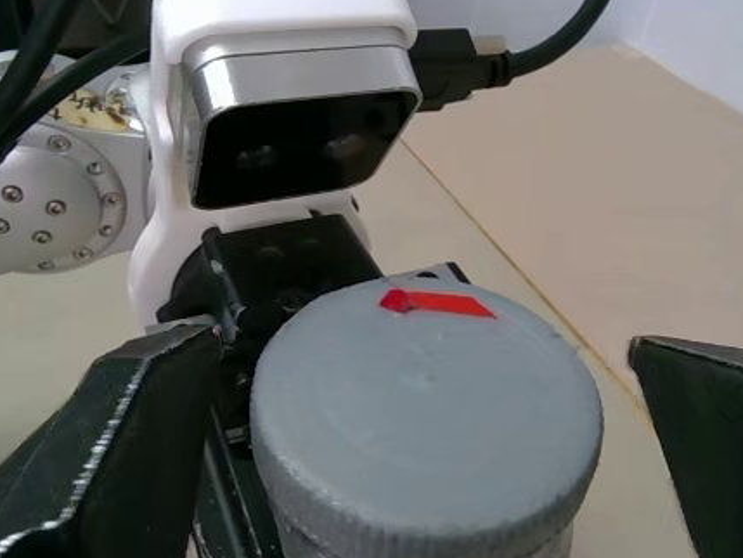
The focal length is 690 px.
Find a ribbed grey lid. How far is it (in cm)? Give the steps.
Location: (426, 423)
Edge pixels: (251, 428), (601, 428)
Apparent span = 601 - 251 = 350 px
Real span ~ 4.5 cm
Distance = focal length * real span / apparent span = 690 * 4.5 / 350 = 8.9 cm
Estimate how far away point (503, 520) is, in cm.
7.5
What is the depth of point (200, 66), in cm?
11.5
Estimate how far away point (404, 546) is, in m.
0.074
